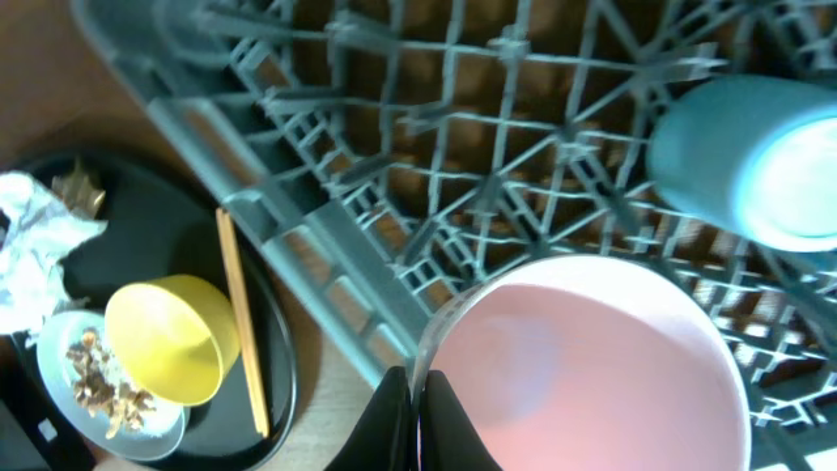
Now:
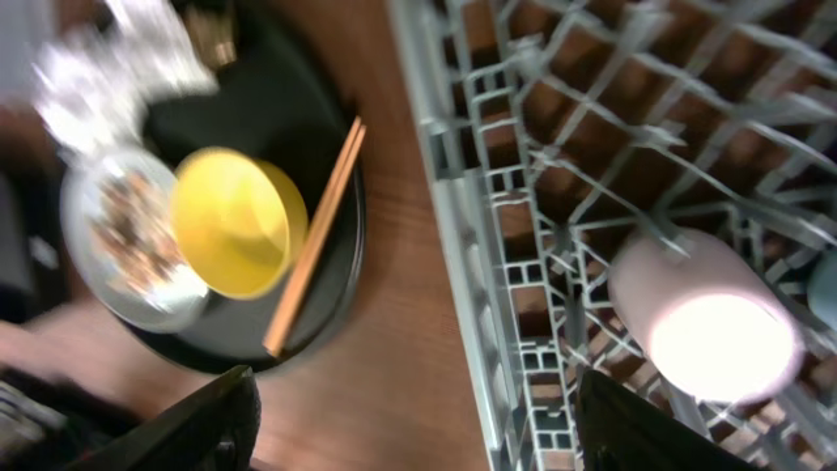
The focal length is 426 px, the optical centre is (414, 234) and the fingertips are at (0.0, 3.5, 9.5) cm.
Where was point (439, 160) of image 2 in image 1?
[265, 222]
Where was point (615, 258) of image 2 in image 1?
[480, 229]
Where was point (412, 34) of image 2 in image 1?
[178, 127]
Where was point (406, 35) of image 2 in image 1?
[171, 131]
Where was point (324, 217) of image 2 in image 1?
[239, 301]
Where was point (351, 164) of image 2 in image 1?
[233, 246]
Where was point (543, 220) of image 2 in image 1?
[409, 221]
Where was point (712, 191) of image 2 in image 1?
[529, 132]
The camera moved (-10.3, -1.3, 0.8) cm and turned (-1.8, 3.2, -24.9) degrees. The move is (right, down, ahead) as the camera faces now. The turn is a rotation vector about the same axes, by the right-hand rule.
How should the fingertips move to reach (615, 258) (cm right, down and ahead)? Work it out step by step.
Match in image 1: (480, 229)
Lens distortion: small
With the camera's turn undone = (480, 229) rotated by (1.8, -3.2, 24.9) degrees = (455, 239)
Disparity in x = 455 − 615 = -160 px
Pixels from centre = 455 − 414 = 41 px
Depth = (focal length × move right − pixels from centre × move ahead) / disparity = (426 × (-10.3) − 41 × 0.8) / (-160) = (-4387.8 − 32.8) / (-160) = -4420.6 / (-160) = 27.6 cm
Right of the camera = (x − centre x) × depth / focal length = (615 − 414) × 27.6 / 426 = 13.0 cm
Down from the camera = (y − centre y) × depth / focal length = (258 − 234) × 27.6 / 426 = 1.6 cm
Offset = (right, down, depth) − fingertips = (13.0, 1.6, 27.6) − (0.0, 3.5, 9.5) = (13.0, -1.9, 18.1) cm
Is that point where the fingertips would close? no
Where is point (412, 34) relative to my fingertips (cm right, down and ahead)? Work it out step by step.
Match in image 1: (178, 127)
Lens distortion: small
With the camera's turn undone = (178, 127) rotated by (1.8, -3.2, 24.9) degrees = (217, 11)
Disparity in x = 217 − 412 = -195 px
Pixels from centre = 217 − 414 = -197 px
Depth = (focal length × move right − pixels from centre × move ahead) / disparity = (426 × (-10.3) − (-197) × 0.8) / (-195) = (-4387.8 − (-157.6)) / (-195) = -4230.2 / (-195) = 21.7 cm
Right of the camera = (x − centre x) × depth / focal length = (412 − 414) × 21.7 / 426 = -0.1 cm
Down from the camera = (y − centre y) × depth / focal length = (34 − 234) × 21.7 / 426 = -10.2 cm
Offset = (right, down, depth) − fingertips = (-0.1, -10.2, 21.7) − (0.0, 3.5, 9.5) = (-0.1, -13.7, 12.2) cm
Is that point where the fingertips would close? no
